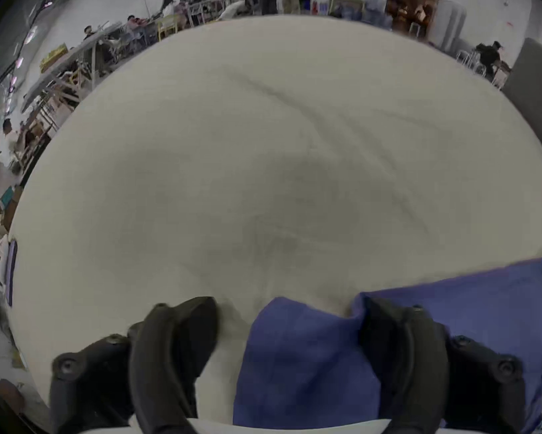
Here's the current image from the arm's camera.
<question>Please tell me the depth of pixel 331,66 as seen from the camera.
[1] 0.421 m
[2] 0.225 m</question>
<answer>[2] 0.225 m</answer>
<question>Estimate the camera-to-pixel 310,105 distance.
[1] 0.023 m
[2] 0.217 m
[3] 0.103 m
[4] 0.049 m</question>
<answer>[2] 0.217 m</answer>
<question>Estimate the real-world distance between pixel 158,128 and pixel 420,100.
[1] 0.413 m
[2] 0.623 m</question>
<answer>[1] 0.413 m</answer>
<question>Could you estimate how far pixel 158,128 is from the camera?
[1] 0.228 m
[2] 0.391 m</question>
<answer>[1] 0.228 m</answer>
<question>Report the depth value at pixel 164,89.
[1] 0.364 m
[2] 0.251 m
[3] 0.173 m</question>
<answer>[2] 0.251 m</answer>
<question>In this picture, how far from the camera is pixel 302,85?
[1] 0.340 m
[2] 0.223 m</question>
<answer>[2] 0.223 m</answer>
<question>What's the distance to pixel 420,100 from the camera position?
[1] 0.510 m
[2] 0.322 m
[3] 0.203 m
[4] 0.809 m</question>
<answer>[3] 0.203 m</answer>
